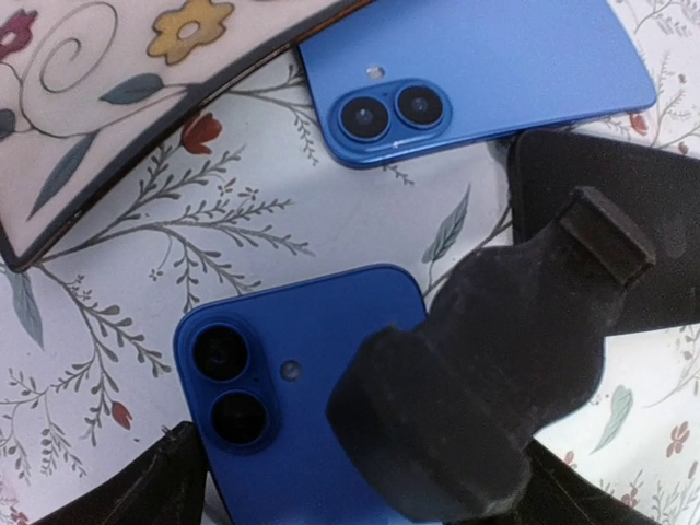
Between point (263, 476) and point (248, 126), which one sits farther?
point (248, 126)

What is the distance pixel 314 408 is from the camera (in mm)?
89

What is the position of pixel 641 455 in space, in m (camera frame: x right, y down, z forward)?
(0.123, 0.083, 0.107)

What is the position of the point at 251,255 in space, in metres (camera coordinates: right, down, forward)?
(-0.029, -0.001, 0.112)

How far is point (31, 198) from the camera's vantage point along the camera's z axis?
0.324 feet

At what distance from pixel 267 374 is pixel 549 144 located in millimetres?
114

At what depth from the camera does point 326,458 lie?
0.289 ft

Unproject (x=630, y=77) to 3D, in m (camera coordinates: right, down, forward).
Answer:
(0.119, -0.076, 0.113)

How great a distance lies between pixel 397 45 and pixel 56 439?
19.6 centimetres

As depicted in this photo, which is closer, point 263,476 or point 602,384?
point 263,476

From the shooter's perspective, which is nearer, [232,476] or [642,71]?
[232,476]

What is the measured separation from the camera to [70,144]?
103 millimetres

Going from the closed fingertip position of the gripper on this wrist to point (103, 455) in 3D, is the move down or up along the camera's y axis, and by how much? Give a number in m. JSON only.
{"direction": "down", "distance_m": 0.022}

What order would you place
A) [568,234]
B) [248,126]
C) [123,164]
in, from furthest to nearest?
[248,126] > [123,164] > [568,234]

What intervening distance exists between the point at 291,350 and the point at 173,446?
0.039 metres

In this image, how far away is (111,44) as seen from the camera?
10.9 cm

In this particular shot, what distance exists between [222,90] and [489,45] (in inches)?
3.65

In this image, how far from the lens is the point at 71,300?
110 mm

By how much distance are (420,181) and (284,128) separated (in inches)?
1.84

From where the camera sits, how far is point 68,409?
107mm

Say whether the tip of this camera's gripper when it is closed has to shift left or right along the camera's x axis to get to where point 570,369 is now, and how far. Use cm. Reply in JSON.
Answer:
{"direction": "right", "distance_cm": 4.1}

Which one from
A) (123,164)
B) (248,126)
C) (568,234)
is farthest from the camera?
(248,126)

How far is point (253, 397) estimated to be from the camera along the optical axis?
0.087m

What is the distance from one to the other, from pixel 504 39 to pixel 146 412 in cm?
18.3

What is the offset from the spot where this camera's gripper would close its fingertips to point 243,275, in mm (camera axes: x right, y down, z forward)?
(-32, -46, 18)

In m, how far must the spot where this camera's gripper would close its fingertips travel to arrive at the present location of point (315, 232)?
0.063

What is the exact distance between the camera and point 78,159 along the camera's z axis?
100 mm
